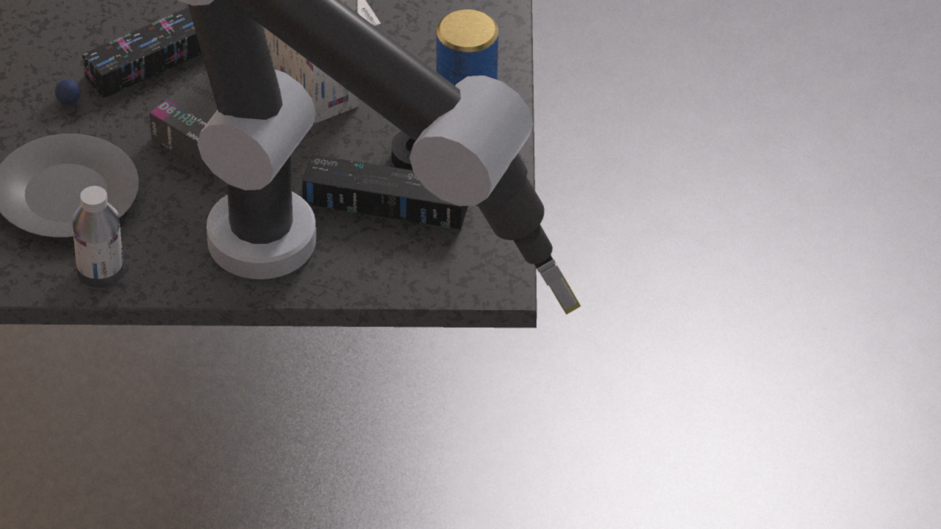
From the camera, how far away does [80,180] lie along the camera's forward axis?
4472 mm

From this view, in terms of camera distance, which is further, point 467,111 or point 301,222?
point 301,222

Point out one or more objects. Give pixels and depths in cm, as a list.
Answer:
- box (376, 192): 441.4 cm
- can (467, 45): 448.5 cm

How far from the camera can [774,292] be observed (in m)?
5.411

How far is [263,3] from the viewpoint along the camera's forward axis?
4.053 m

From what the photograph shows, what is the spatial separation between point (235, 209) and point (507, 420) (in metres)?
0.996

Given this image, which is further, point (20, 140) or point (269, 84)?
point (20, 140)

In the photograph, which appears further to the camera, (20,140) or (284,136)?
(20,140)

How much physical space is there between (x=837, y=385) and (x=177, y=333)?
36.66 inches

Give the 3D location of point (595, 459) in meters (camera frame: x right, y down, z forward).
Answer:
(0.171, 0.268, 5.190)

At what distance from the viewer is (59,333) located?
534.2 cm

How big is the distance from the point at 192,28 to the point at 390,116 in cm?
64.1

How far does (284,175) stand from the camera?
430.3 cm

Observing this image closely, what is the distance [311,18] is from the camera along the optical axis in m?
4.039

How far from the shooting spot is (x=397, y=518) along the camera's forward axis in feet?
16.778

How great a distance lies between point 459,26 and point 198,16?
0.467 m

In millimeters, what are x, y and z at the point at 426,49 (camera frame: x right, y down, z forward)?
(-54, -264, 4641)

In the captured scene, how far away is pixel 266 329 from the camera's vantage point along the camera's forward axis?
17.559 feet
